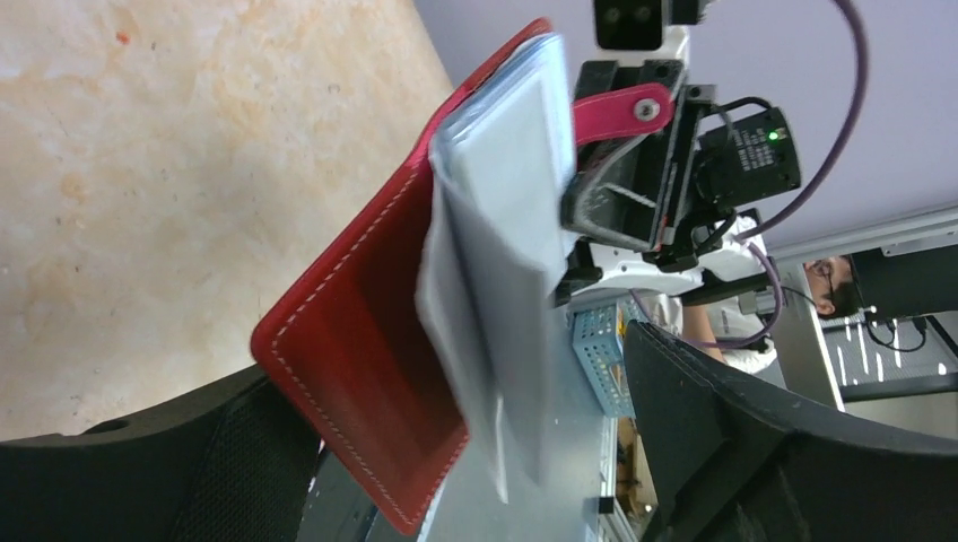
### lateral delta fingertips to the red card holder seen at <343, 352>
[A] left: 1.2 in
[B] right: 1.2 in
A

